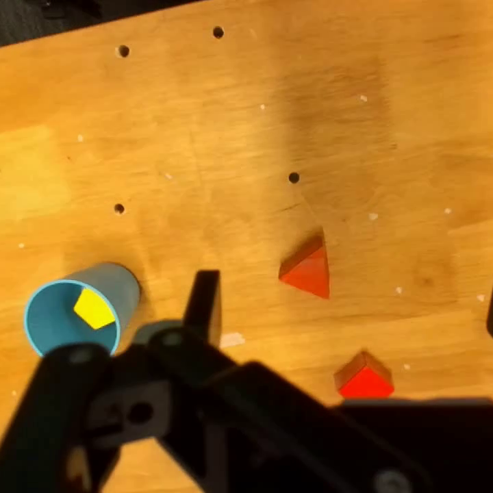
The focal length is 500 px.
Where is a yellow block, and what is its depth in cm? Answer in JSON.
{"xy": [90, 307], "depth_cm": 46.8}
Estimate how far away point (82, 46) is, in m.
0.437
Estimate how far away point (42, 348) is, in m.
0.425
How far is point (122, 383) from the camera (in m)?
0.108
